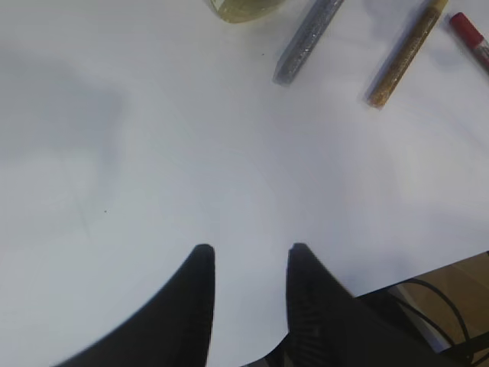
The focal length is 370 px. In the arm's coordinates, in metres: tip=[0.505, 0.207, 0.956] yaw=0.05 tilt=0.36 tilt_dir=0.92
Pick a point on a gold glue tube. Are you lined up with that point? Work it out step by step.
Gold glue tube: pixel (416, 37)
Going straight down, the gripper lands at: (194, 187)
Gap right in the image ≈ 0.194 m
Gap up in the image ≈ 0.128 m
Image right, in the arm's axes = (cos(yaw), sin(yaw)) = (cos(0.05), sin(0.05)) = (0.999, 0.050)
Image up, in the arm's axes = (-sin(yaw), cos(yaw)) = (-0.050, 0.999)
Move = gap right × image right + gap up × image up = 0.194 × (0.999, 0.050) + 0.128 × (-0.050, 0.999) = (0.187, 0.138) m
Target = tip + move = (0.505, 0.207) + (0.187, 0.138) = (0.692, 0.345) m
Length of the move = √(0.187² + 0.138²) = 0.232 m
Lined up (within 0.02 m)? 0.232 ≥ 0.02, so no
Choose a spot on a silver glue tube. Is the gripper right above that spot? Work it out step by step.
Silver glue tube: pixel (313, 27)
Going straight down, the gripper lands at: (194, 187)
Gap right in the image ≈ 0.097 m
Gap up in the image ≈ 0.130 m
Image right, in the arm's axes = (cos(yaw), sin(yaw)) = (cos(0.05), sin(0.05)) = (0.999, 0.050)
Image up, in the arm's axes = (-sin(yaw), cos(yaw)) = (-0.050, 0.999)
Move = gap right × image right + gap up × image up = 0.097 × (0.999, 0.050) + 0.130 × (-0.050, 0.999) = (0.090, 0.135) m
Target = tip + move = (0.505, 0.207) + (0.090, 0.135) = (0.595, 0.342) m
Length of the move = √(0.090² + 0.135²) = 0.162 m
Lined up (within 0.02 m)? 0.162 ≥ 0.02, so no
